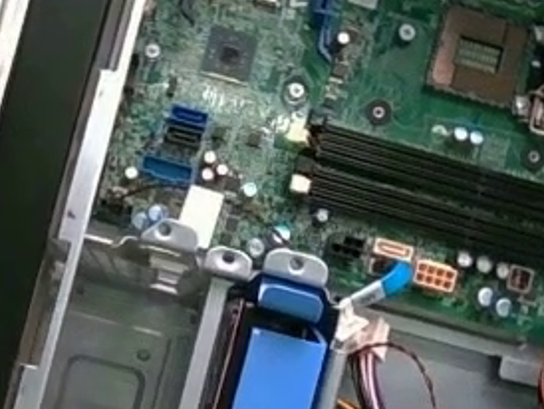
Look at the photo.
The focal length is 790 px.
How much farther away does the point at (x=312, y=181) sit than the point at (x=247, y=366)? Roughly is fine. roughly 15 centimeters
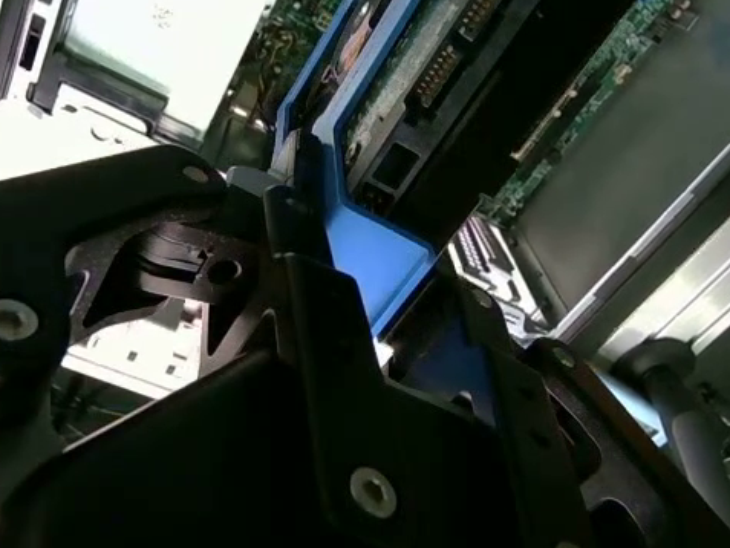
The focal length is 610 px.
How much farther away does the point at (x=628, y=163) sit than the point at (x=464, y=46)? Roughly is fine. roughly 27 centimeters
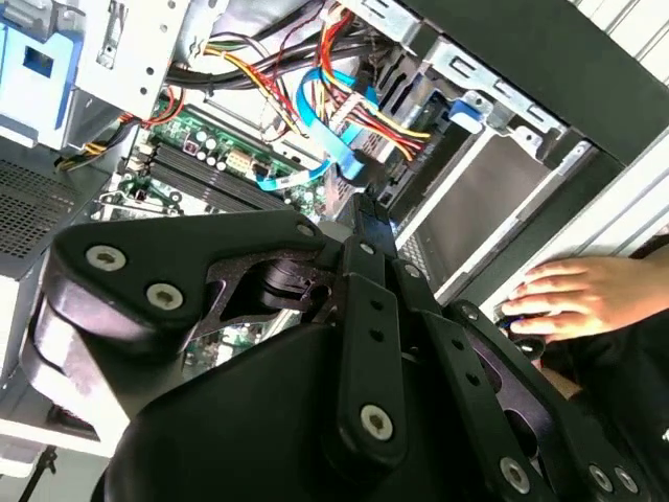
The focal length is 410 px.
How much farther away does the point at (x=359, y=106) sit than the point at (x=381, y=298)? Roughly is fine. roughly 10 centimeters
